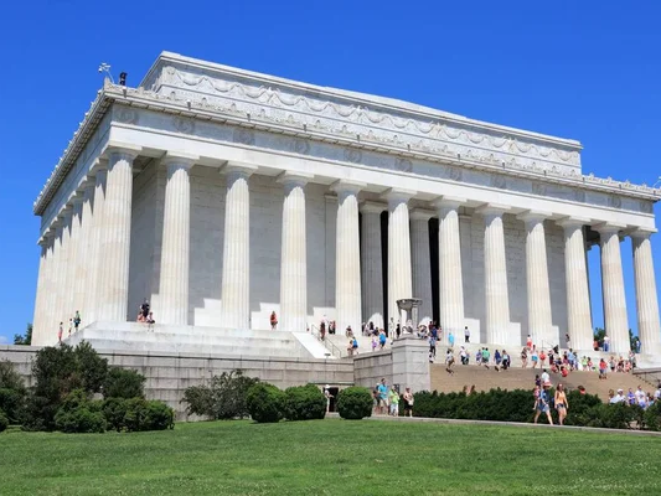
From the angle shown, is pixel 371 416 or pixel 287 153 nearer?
pixel 371 416

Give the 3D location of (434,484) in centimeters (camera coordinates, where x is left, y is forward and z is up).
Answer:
(-167, 1305, -378)

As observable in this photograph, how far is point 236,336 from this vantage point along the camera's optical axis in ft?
147

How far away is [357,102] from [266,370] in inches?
1054

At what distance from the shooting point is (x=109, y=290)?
44402 mm

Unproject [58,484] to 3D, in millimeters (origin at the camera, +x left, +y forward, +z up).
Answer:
(4519, 13616, -3931)

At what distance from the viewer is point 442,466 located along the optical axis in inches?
599

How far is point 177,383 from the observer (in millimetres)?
35129

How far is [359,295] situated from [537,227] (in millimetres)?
15903

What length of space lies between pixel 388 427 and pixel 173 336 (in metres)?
20.5

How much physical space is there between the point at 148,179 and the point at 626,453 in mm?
42278

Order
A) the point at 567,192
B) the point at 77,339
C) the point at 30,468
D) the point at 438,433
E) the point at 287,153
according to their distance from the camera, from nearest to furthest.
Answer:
the point at 30,468
the point at 438,433
the point at 77,339
the point at 287,153
the point at 567,192

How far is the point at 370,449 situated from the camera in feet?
59.8

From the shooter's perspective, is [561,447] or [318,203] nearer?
[561,447]

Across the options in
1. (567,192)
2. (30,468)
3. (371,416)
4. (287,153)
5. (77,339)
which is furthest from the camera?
(567,192)

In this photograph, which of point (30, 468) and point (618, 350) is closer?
point (30, 468)

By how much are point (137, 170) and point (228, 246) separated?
1011cm

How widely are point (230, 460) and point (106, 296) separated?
29453mm

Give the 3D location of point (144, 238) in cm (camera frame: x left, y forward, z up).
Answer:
(1214, 5334, 61)

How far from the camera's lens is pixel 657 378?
155 feet

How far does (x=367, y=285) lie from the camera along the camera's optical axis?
5638cm

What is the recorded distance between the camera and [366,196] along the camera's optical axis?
5720cm

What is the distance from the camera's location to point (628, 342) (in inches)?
2369
